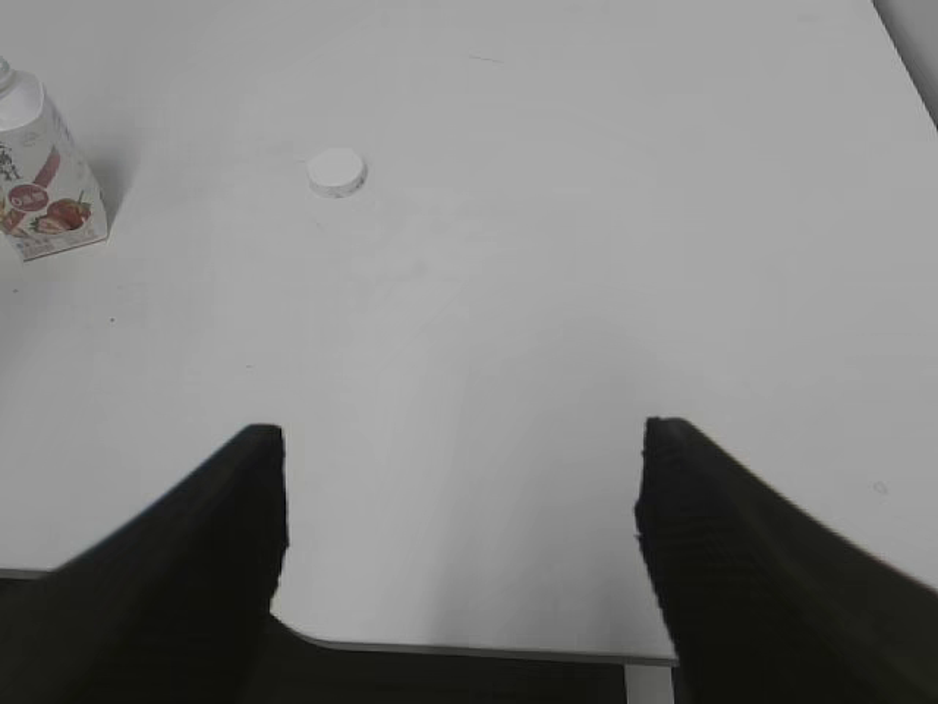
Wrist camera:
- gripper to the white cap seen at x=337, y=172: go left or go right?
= left
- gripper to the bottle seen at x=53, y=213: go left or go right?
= left
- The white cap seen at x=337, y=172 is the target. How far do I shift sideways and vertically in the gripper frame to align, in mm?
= 80 left and 36 down
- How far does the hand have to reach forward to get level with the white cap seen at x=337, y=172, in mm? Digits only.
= 396
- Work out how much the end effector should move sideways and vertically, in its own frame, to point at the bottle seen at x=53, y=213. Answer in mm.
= 233 left and 42 down
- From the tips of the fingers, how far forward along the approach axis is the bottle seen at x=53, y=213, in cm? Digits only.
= 31.7
